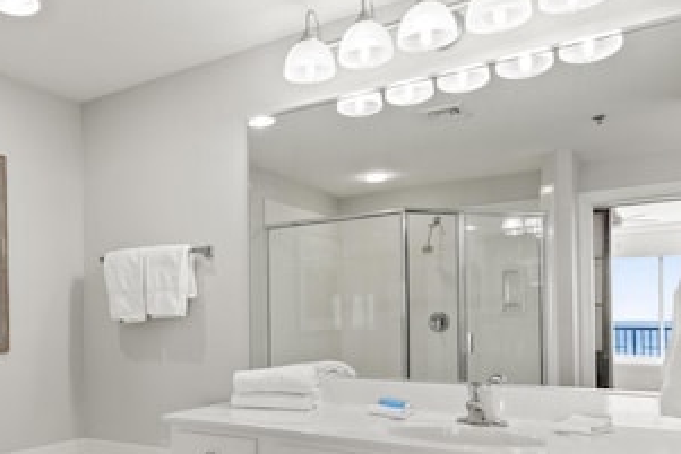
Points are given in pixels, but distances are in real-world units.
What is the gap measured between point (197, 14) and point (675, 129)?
5.20ft

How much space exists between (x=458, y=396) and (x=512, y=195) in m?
0.69

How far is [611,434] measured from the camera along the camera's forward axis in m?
1.79

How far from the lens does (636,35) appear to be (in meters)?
2.06

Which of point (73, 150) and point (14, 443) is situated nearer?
point (14, 443)

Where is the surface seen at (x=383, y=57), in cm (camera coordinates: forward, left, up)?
(221, -12, 55)

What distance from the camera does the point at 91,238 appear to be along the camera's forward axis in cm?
296

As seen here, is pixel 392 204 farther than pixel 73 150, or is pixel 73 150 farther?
pixel 73 150

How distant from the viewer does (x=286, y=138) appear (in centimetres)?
256

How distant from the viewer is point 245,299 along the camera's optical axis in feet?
8.38

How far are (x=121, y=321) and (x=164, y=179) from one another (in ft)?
2.30

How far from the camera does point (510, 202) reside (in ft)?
7.15

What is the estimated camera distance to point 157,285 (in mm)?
2596

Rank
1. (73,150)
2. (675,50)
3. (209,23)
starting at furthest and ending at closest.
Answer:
(73,150) → (209,23) → (675,50)

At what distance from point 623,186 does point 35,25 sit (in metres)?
2.09

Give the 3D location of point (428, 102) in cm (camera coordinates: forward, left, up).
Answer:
(233, -28, 42)

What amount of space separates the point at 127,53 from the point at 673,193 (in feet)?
6.61

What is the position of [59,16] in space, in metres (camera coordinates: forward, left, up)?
(2.22, 1.04, 0.77)

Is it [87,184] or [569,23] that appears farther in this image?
[87,184]

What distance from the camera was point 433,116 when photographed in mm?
2324

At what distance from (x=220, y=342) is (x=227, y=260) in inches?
14.0

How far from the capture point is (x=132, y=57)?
8.56 feet

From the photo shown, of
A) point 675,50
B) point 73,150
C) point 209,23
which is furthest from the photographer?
point 73,150
